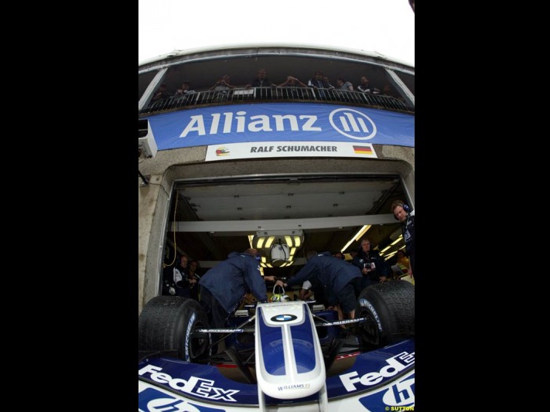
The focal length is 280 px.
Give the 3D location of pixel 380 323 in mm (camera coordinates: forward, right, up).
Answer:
(2907, 1110, -1232)

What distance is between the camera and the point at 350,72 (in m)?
8.63

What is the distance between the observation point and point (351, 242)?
8919 mm

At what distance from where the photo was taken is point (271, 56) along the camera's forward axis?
7833 millimetres

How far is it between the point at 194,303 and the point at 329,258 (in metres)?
2.18

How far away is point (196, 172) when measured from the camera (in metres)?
5.13

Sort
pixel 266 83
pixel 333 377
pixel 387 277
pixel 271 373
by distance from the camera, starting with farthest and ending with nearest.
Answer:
pixel 266 83 > pixel 387 277 > pixel 333 377 > pixel 271 373

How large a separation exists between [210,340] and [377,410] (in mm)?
2131

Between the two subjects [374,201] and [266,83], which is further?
[266,83]

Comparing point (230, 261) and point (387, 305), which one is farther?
point (230, 261)

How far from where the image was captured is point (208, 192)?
5623mm

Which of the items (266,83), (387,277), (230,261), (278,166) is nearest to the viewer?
(230,261)

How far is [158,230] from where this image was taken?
15.7ft

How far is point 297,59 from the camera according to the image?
27.4 feet

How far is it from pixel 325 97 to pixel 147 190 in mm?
4277

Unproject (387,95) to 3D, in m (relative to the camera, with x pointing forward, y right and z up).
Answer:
(7.31, 2.95, 2.91)

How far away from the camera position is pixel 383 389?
78.8 inches

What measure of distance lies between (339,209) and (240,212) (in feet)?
7.76

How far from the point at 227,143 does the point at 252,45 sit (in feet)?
14.0

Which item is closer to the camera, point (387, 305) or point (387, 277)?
point (387, 305)

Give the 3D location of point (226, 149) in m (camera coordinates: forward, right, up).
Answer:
(5.03, -0.88, 1.02)

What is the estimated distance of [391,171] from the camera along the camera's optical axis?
547 cm

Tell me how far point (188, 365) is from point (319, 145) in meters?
3.96
